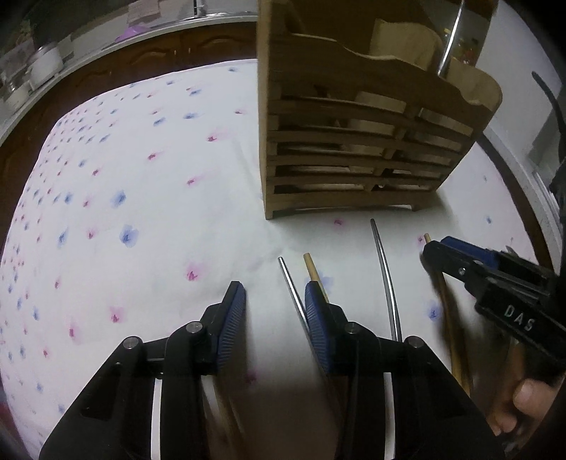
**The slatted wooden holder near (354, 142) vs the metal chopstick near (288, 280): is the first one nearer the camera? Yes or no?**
yes

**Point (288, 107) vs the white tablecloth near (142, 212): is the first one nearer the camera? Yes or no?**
yes

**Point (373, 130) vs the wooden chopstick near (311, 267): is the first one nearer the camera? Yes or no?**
yes

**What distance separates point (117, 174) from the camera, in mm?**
162 mm

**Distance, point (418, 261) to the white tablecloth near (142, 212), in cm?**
21.4 cm

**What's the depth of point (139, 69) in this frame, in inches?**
26.7 in

